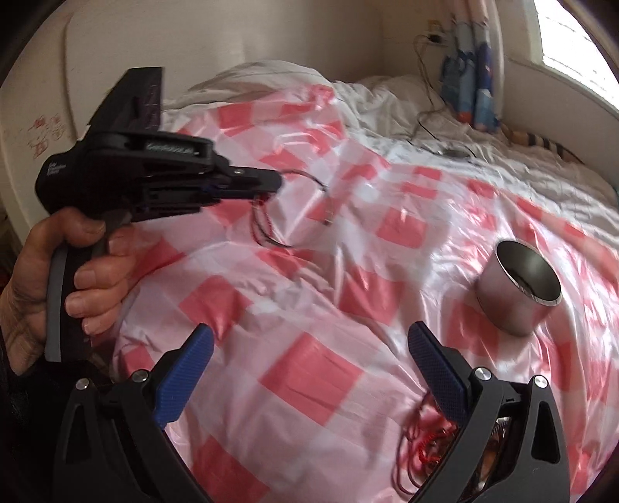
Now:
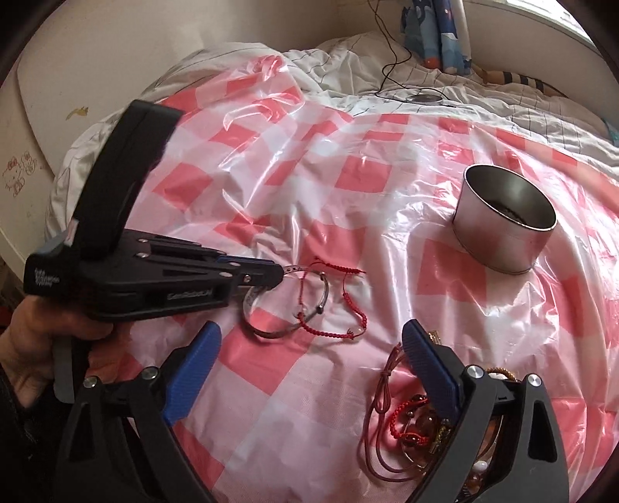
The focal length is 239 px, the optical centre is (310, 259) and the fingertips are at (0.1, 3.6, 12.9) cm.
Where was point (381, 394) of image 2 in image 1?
[411, 427]
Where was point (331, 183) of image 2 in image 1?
[373, 231]
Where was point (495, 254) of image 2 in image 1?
[507, 318]
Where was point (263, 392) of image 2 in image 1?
[312, 421]
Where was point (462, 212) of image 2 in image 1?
[486, 279]
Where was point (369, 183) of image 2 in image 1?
[407, 237]
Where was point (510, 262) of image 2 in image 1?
[518, 326]
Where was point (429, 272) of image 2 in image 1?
[456, 329]
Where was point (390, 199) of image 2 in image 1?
[426, 258]
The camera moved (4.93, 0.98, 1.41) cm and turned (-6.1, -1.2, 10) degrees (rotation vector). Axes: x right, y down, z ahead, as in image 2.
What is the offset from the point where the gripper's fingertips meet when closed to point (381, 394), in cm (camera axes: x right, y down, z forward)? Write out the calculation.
Match in image 1: (411, 427)
Lens distortion: too large to triangulate
Estimated depth ≈ 11.4 cm
Right of the camera ≈ 4.0 cm
Down from the camera ≈ 7.6 cm
From the fingertips = (right, down, depth) - fingertips = (4.0, 7.6, 11.4) - (0.1, 3.6, 12.9) = (3.9, 4.0, -1.5) cm
Between the fingers? no
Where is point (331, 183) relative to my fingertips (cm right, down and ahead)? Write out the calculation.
Match in image 1: (373, 231)
Lens distortion: small
Without the rotation = (373, 231) rotated by (6.1, 1.2, -10) degrees = (372, 193)
Parallax in x = 372 - 331 = 41 px
Pixels from centre = 372 - 310 = 62 px
Depth = (focal length * move right - pixels from centre * move ahead) / parallax = (239 * 4.93 - 62 * 1.41) / 41 = (1178.27 - 87.42) / 41 = 1090.85 / 41 = 26.6 cm
Right of the camera ≈ 2.4 cm
Down from the camera ≈ -8.8 cm
From the fingertips = (right, down, depth) - fingertips = (2.4, -8.8, 26.6) - (0.1, 3.6, 12.9) = (2.3, -12.4, 13.7) cm
Between the fingers? no
